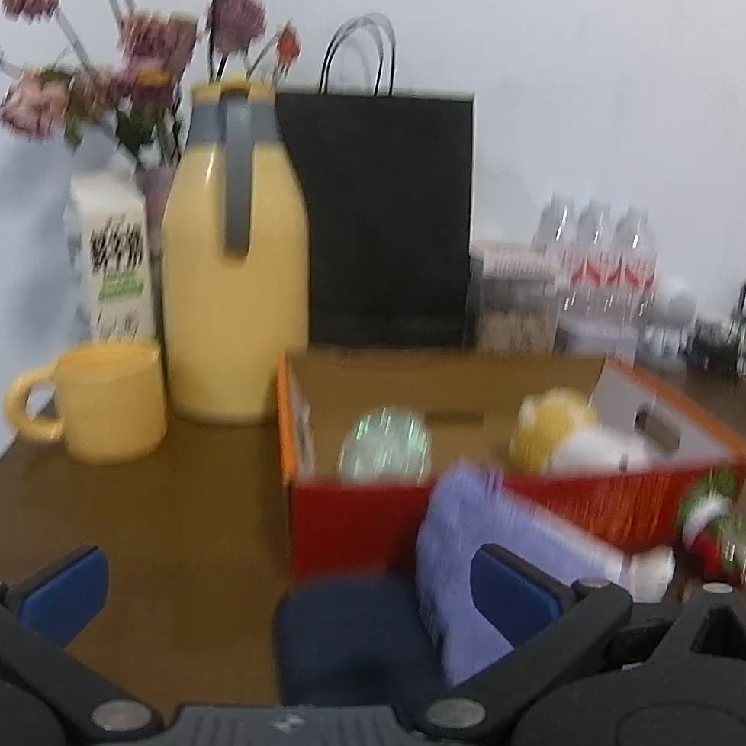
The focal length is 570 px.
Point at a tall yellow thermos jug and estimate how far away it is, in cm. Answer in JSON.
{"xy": [236, 210], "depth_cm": 43.0}
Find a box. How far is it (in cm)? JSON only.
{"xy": [469, 397], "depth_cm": 51.7}
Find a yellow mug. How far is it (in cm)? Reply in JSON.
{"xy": [109, 386], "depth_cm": 43.5}
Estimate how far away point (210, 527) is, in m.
0.375
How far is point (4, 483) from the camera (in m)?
0.422
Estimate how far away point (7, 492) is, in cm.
41.0
